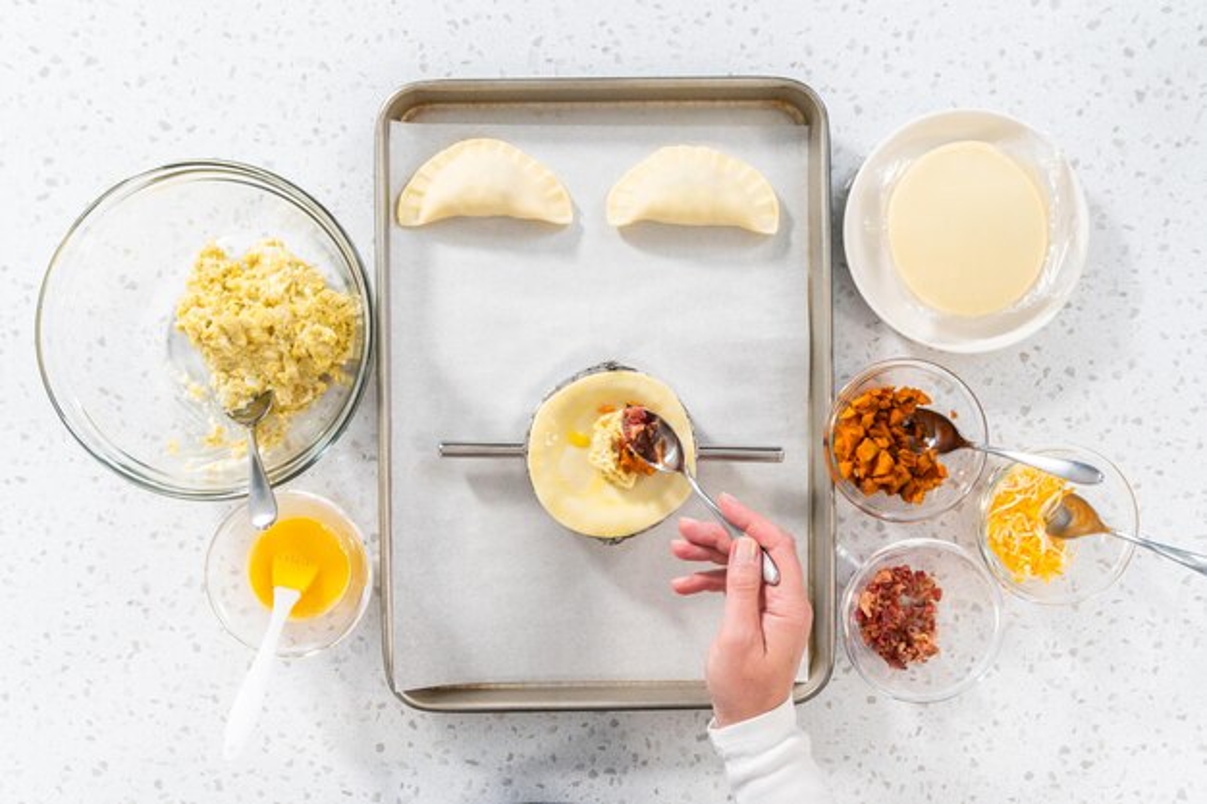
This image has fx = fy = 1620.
Ignore everything else; how wide is the glass mixing bowl at column 141, row 340 (inches)? 9.5 inches
I need the width of the white plate. Report lengths in inches. 7.0 inches
how wide the parchment paper is (inches)? 12.6 inches
